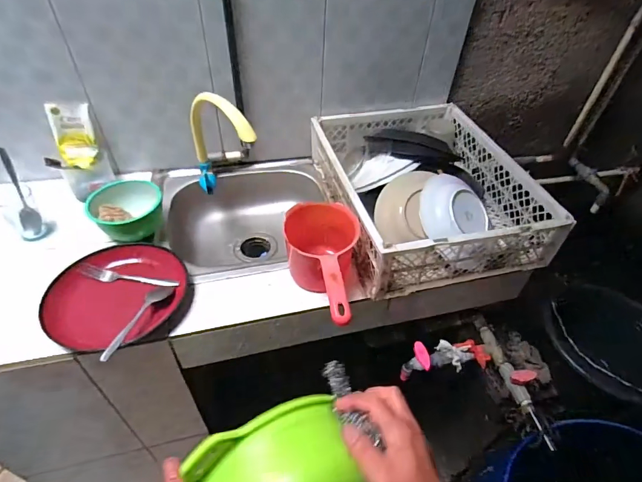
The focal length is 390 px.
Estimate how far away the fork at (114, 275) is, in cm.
70.9
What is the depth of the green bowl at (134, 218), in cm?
79.9
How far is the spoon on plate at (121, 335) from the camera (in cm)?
63.4
